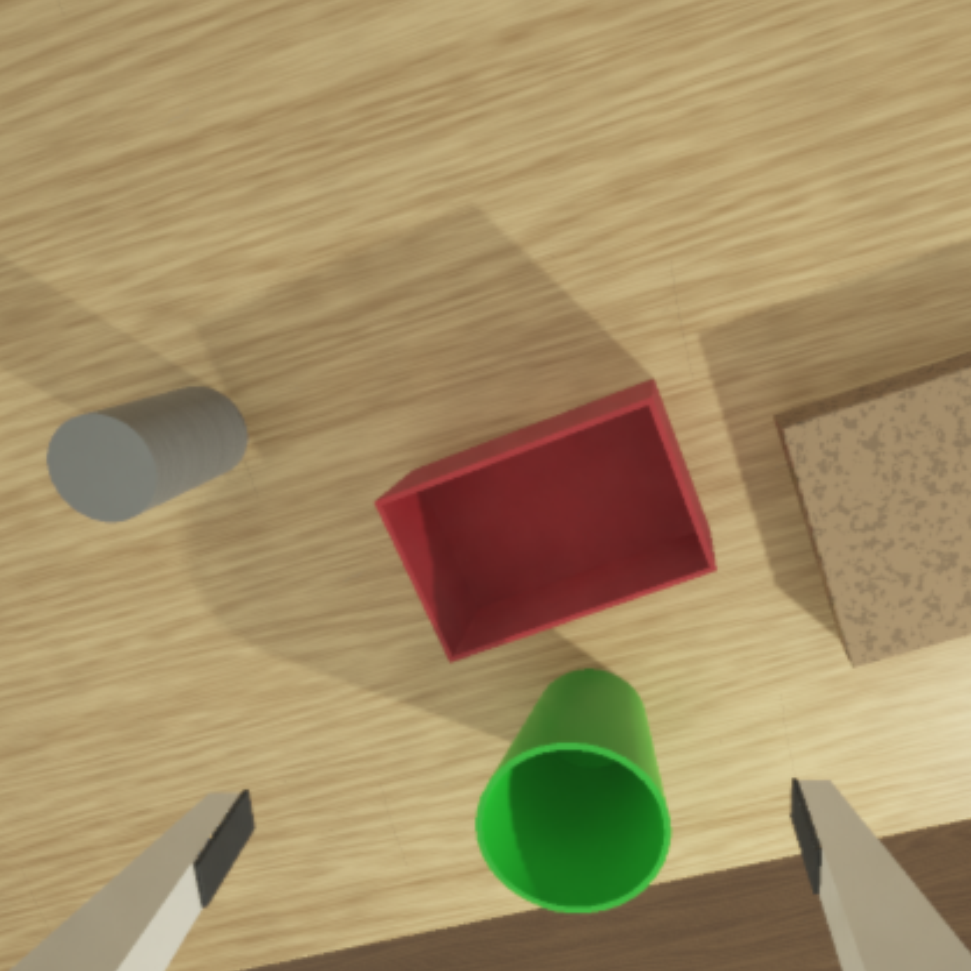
Input: Where do I need to move, side to side and up and down, to be pointing at the cylinder? Answer in a sentence.
Output: Getting the TCP in line with the cylinder takes 16.6 cm left and 2.5 cm up.
Input: fingers -> the spot at (94, 289): lateral, vertical, depth? Answer in a sentence.
Output: To land the fingertips on the spot at (94, 289), translate the gripper 22.3 cm left, 8.2 cm up and 28.6 cm forward.
Input: In the wrist camera image, what side-to-side and up-down translation aligns the tool tip with the spot at (725, 806)? Answer in a sentence.
Output: The in-plane displacement between the gripper axis and the spot at (725, 806) amounts to 7.7 cm right and 18.4 cm down.
Input: what's the forward distance to the cup from the fingertips along the gripper's pointing direction
Answer in a sentence.
Output: The axial distance from the jaws to the cup is 23.9 cm.
Input: How close are the fingertips to the bin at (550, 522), distance-wise? Answer in a sentence.
Output: Measured at the fingertips, my distance to the bin is 27.1 cm.
